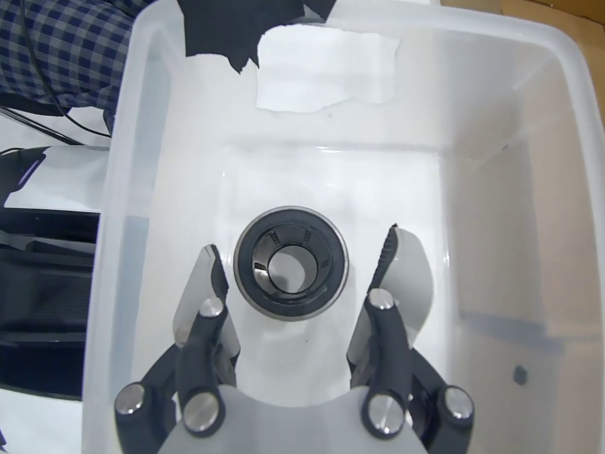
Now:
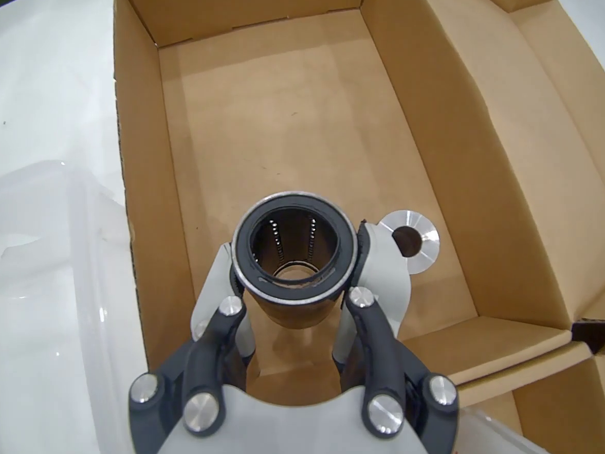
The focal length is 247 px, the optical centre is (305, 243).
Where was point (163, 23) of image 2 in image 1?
out of view
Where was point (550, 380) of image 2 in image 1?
out of view
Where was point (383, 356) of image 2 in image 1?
on the gripper
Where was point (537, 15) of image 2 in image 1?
out of view
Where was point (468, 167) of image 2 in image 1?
out of view
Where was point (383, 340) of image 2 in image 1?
on the gripper
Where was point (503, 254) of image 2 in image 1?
out of view
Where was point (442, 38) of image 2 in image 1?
out of view
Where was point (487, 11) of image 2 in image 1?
out of view
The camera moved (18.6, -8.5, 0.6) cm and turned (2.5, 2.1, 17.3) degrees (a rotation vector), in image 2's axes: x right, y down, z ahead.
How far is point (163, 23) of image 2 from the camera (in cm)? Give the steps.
Match in image 1: out of view, so can't triangulate
Depth by eye ≈ 20.4 cm
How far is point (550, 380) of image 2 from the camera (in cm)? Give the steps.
Match in image 1: out of view, so can't triangulate
Depth by eye ≈ 13.9 cm
